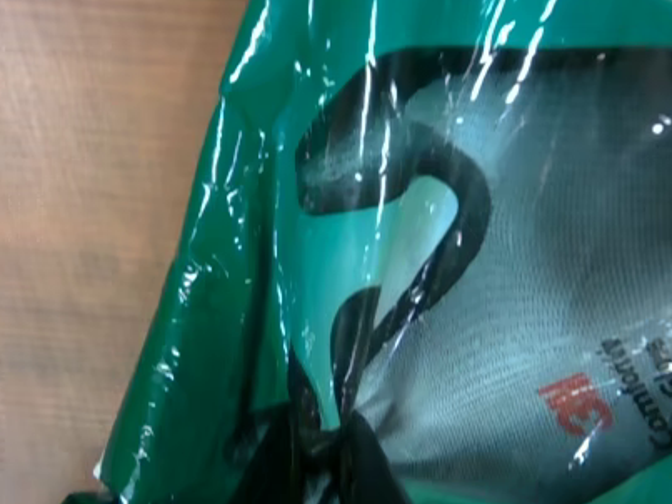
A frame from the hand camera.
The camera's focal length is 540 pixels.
From where this photo was taken, how far away is the package at pixel (x=542, y=262)? In inches, please.
4
Where along the depth axis is the surface at (x=22, y=274), counting from the camera? In inches, please.
4
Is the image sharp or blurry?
Somewhat blurry
Say the depth of the surface at (x=532, y=115). In inches, please.
4
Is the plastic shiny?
Yes, it shows bright reflections
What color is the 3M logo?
Red
